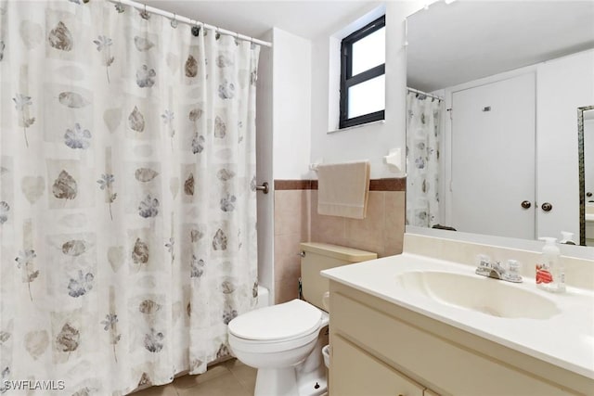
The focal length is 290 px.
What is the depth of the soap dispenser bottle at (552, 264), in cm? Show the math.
Opposite edges: (551, 237), (551, 291)
True span ≈ 17.5 cm
Apparent span = 291 − 237 = 54 px
Distance = focal length × true span ÷ apparent span = 290 × 17.5 ÷ 54 = 94.0 cm
